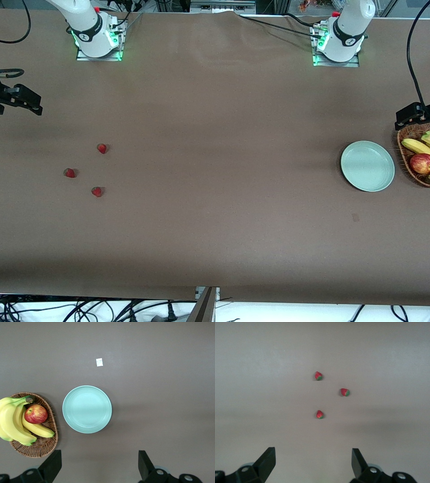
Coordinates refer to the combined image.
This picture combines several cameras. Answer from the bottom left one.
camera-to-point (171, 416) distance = 56 cm.
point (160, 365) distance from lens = 52 cm.
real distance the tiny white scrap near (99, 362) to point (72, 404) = 21 cm.
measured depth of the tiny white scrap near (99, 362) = 52 cm.
